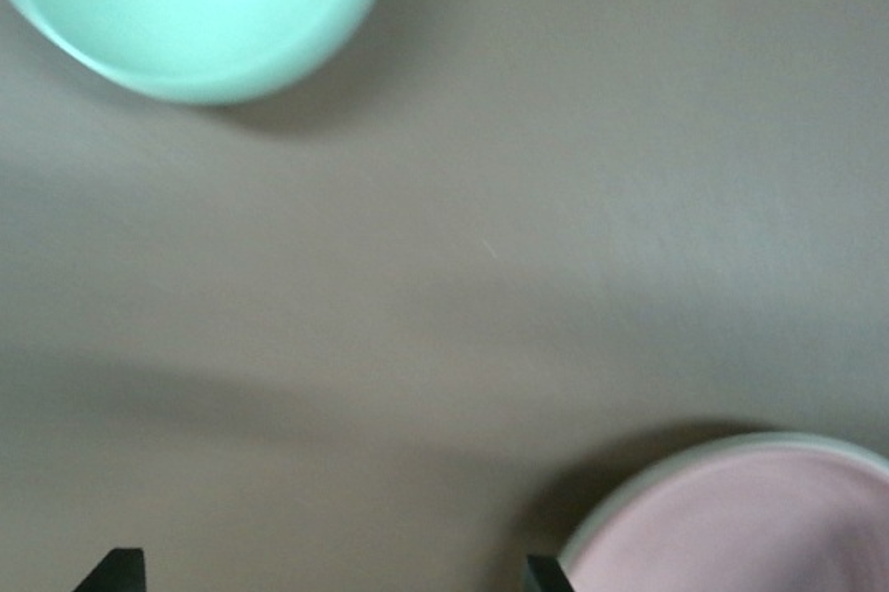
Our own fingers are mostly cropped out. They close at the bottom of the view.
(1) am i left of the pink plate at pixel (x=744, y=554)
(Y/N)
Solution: Y
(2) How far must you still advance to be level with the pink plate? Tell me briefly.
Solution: Looks like 12.6 cm.
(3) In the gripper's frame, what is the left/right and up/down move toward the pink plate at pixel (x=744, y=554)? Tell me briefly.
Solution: Move 18.1 cm to the right and 4.5 cm down.
